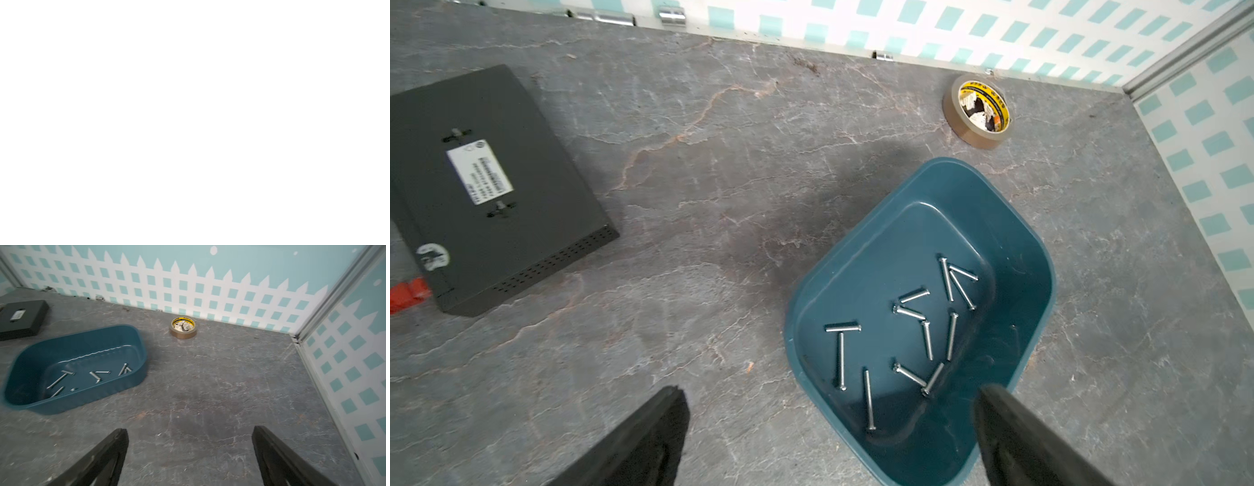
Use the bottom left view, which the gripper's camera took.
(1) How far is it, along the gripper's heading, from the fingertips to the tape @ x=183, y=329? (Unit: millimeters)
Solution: 386
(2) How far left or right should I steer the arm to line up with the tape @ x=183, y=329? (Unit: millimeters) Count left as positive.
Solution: +27
